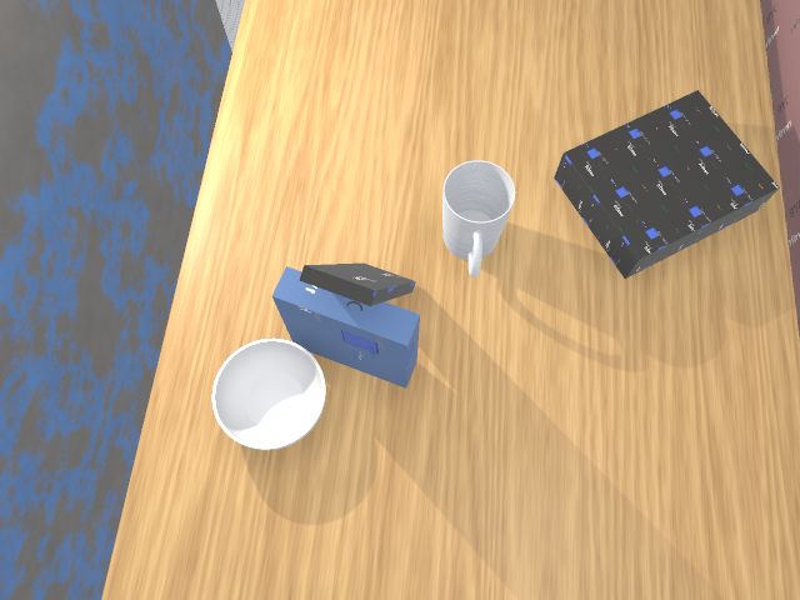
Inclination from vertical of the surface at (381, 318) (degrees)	90°
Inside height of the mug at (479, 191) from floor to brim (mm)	98 mm
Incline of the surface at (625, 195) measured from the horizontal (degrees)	0°
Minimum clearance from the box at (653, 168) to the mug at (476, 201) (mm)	95 mm
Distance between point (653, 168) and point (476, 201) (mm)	208 mm
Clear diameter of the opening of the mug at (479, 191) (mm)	74 mm
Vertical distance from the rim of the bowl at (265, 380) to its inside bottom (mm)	36 mm
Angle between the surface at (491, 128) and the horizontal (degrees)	0°
